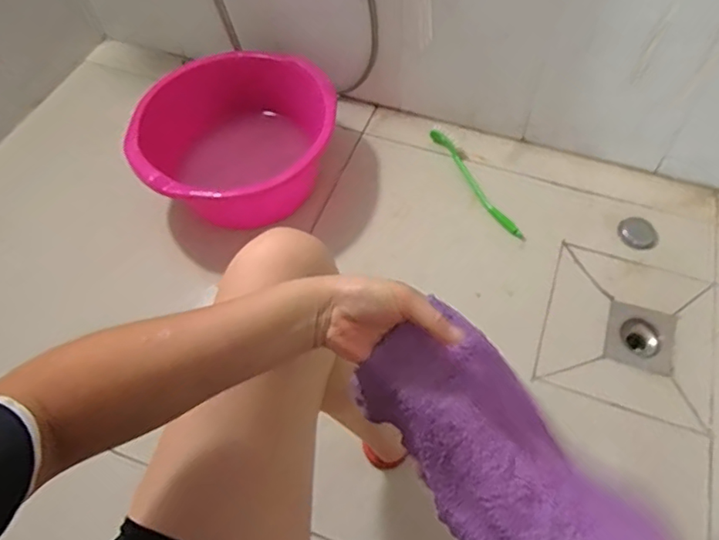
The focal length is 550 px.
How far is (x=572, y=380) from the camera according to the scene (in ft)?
3.320

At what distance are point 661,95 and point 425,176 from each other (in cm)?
51.6

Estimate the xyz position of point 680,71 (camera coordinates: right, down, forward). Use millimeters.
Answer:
(612, -377, 981)

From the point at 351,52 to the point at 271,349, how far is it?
3.153ft

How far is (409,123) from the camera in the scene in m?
1.327

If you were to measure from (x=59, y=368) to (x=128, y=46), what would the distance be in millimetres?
1401

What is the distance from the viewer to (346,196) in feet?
4.077

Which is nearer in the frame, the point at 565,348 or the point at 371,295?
the point at 371,295

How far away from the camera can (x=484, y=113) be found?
1260mm

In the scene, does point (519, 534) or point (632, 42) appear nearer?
point (519, 534)

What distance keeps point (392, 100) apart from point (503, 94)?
0.268 meters

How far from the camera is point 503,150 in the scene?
4.261ft

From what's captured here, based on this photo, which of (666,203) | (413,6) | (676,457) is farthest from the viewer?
(666,203)

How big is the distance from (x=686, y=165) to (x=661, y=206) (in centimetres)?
11.5

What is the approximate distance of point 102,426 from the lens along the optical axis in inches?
16.42

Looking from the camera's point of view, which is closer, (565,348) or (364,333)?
(364,333)

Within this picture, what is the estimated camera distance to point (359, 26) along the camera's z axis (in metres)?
1.171

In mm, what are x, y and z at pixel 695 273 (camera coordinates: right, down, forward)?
(705, 8, 1110)

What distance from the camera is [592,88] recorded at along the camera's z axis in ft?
3.580

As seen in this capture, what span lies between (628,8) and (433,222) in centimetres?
54.9

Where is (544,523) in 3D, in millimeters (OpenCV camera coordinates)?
(145, 195, 436)

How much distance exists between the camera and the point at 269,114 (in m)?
1.205

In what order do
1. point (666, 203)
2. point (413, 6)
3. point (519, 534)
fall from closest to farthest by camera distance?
point (519, 534) < point (413, 6) < point (666, 203)
